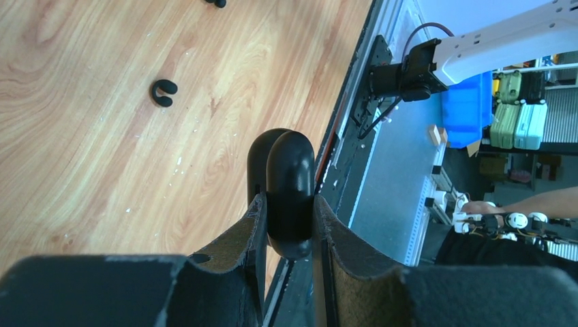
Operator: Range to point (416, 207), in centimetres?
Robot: About 85.5 cm.
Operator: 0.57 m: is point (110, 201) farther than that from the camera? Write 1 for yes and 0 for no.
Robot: 0
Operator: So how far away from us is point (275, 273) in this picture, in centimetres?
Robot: Maybe 44.7 cm.
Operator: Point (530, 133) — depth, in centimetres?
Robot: Roughly 337.5 cm.
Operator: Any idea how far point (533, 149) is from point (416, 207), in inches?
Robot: Roughly 145.4 in in a straight line.
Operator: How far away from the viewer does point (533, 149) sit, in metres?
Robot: Roughly 3.521 m from the viewpoint.
